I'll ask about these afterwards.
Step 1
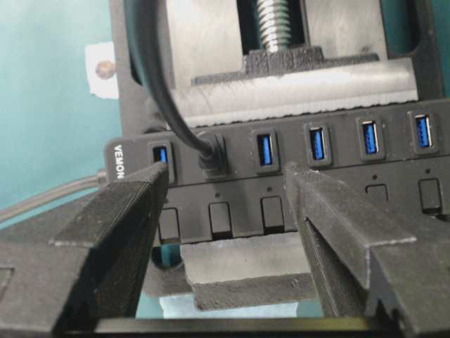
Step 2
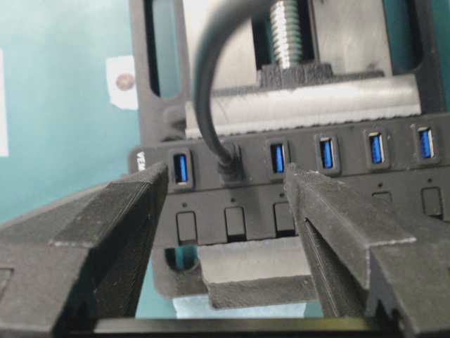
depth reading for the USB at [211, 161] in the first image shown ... 16 cm
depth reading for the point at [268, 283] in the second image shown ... 19 cm
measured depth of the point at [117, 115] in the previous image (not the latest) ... 24 cm
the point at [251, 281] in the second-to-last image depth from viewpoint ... 18 cm
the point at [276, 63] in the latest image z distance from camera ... 21 cm
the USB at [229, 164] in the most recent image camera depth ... 17 cm
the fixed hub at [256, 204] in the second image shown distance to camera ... 19 cm
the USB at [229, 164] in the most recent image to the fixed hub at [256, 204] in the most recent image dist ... 3 cm
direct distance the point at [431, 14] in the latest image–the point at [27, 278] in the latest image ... 24 cm
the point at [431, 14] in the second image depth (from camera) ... 24 cm
